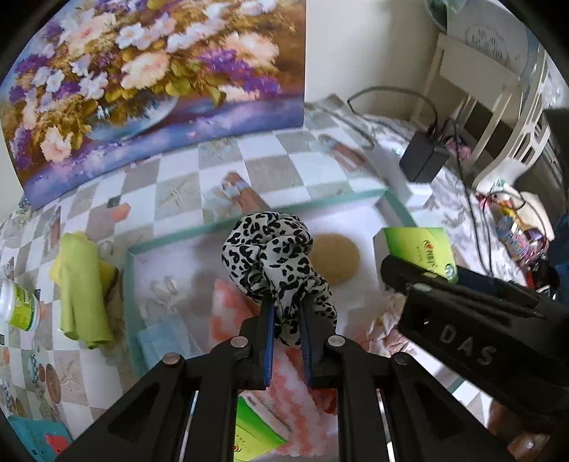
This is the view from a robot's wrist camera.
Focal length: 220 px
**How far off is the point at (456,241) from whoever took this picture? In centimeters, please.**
24.3 centimeters.

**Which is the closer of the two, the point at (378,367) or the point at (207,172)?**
The point at (378,367).

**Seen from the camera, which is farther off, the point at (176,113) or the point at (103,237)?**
The point at (176,113).

